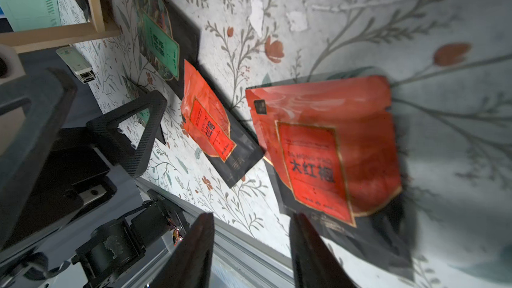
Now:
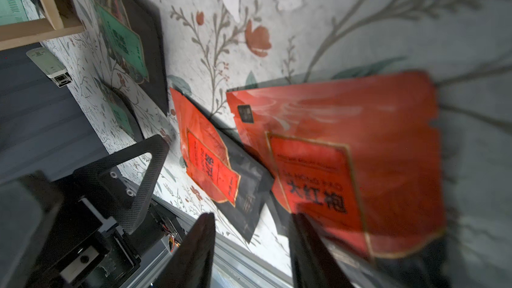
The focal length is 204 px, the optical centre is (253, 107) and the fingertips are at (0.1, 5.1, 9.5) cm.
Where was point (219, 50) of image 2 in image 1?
[243, 57]
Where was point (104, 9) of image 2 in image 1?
[149, 18]
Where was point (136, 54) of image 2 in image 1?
[172, 58]
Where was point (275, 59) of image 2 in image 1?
[286, 65]
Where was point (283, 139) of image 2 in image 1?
[289, 126]
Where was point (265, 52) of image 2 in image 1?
[279, 59]
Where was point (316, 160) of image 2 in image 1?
[313, 141]
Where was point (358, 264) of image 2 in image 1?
[343, 229]
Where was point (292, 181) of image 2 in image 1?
[294, 159]
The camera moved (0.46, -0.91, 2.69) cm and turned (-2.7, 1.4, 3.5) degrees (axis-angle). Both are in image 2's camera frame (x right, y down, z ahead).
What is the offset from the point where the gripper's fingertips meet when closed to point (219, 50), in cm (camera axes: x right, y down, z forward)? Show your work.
In image 1: (243, 57)
Lens distortion: small
Without the rotation = (243, 57) rotated by (2.7, -1.4, -3.5) degrees = (234, 47)
Disparity in x = 234 - 219 = 15 px
Pixels from centre = 234 - 253 = -19 px
Depth = (focal length * move right - pixels from centre * move ahead) / disparity = (204 * 0.46 - (-19) * 2.69) / 15 = (93.84 - (-51.11)) / 15 = 144.95 / 15 = 9.7 cm
Right of the camera: about -1.6 cm
Down from the camera: about -2.5 cm
From the fingertips = (right, down, depth) - fingertips = (-1.6, -2.5, 9.7) - (0.1, 5.1, 9.5) = (-1.7, -7.6, 0.2) cm
Between the fingers? no
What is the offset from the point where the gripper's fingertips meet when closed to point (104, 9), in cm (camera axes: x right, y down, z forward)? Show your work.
In image 1: (149, 18)
Lens distortion: small
Without the rotation = (149, 18) rotated by (2.7, -1.4, -3.5) degrees = (135, 12)
Disparity in x = 135 - 104 = 31 px
Pixels from centre = 135 - 253 = -118 px
Depth = (focal length * move right - pixels from centre * move ahead) / disparity = (204 * 0.46 - (-118) * 2.69) / 31 = (93.84 - (-317.42)) / 31 = 411.26 / 31 = 13.3 cm
Right of the camera: about -9.7 cm
Down from the camera: about -5.9 cm
From the fingertips = (right, down, depth) - fingertips = (-9.7, -5.9, 13.3) - (0.1, 5.1, 9.5) = (-9.8, -11.0, 3.8) cm
Between the fingers? no
